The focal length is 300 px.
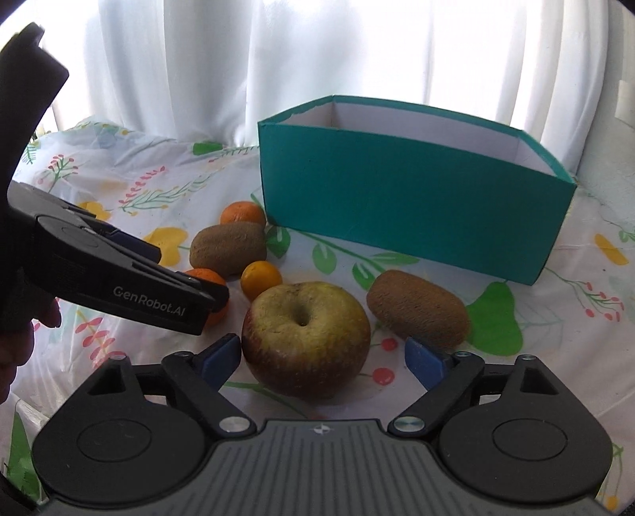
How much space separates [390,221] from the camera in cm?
25.0

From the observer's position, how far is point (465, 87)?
0.408 metres

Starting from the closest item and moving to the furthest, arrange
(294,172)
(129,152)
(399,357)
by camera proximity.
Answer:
(399,357)
(294,172)
(129,152)

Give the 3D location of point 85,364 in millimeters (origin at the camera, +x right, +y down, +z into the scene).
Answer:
(-178, 74, 162)

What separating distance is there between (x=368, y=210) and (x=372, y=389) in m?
0.150

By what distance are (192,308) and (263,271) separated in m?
0.092

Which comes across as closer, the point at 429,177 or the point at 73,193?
the point at 429,177

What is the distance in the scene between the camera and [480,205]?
0.681 feet

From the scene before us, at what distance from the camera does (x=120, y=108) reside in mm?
431

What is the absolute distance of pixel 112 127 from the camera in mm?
426

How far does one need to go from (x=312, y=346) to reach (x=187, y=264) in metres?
0.184

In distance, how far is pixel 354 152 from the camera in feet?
0.724

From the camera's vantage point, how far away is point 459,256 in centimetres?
24.5

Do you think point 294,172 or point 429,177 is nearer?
point 429,177

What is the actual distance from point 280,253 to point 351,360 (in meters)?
0.164

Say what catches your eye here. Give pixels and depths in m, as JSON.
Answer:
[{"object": "yellow-red apple", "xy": [305, 337], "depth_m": 0.119}]

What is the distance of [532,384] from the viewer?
0.071 meters

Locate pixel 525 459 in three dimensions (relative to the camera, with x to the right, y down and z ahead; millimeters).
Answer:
(39, 37, 38)
